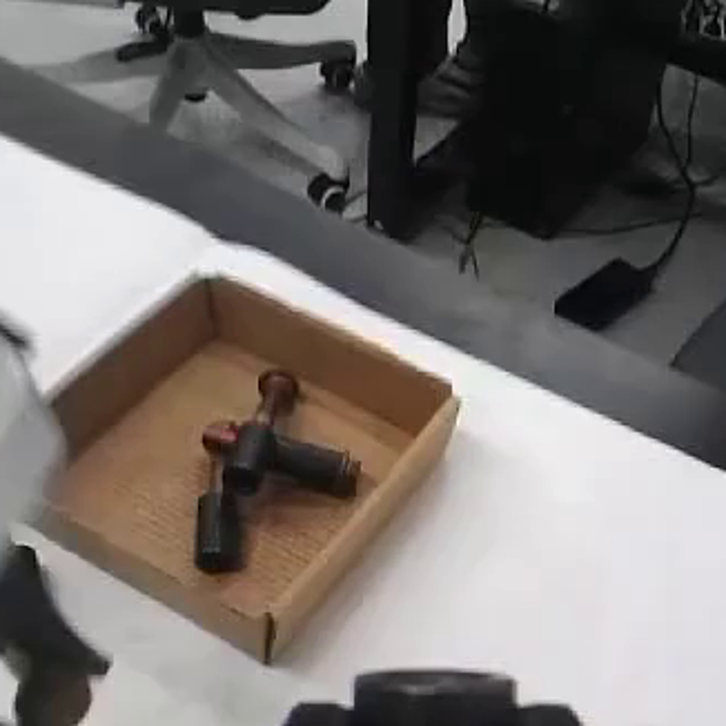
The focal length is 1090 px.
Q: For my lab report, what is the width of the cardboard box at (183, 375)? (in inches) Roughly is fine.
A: That'd be about 6 inches.
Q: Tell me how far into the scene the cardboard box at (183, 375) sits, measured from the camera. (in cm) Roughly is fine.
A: 55 centimetres, roughly.
